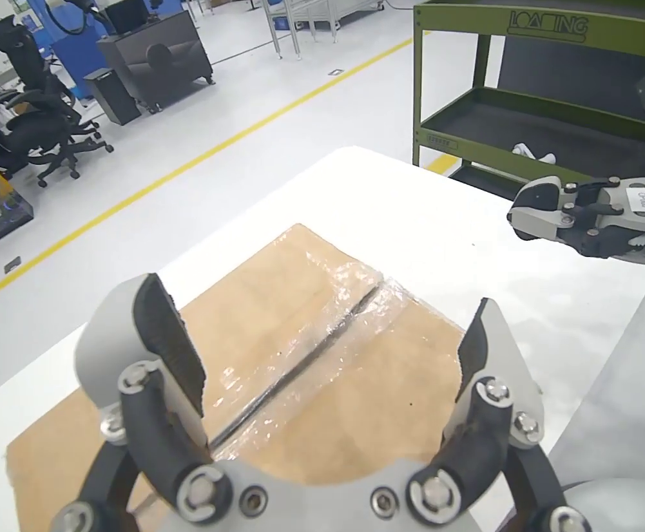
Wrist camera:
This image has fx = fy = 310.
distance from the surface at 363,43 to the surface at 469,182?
about 9.3 ft
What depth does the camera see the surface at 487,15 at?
about 2.2 ft
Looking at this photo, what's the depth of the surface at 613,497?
about 1.5 ft
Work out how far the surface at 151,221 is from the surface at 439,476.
about 6.9 ft
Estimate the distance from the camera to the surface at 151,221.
about 6.1 ft
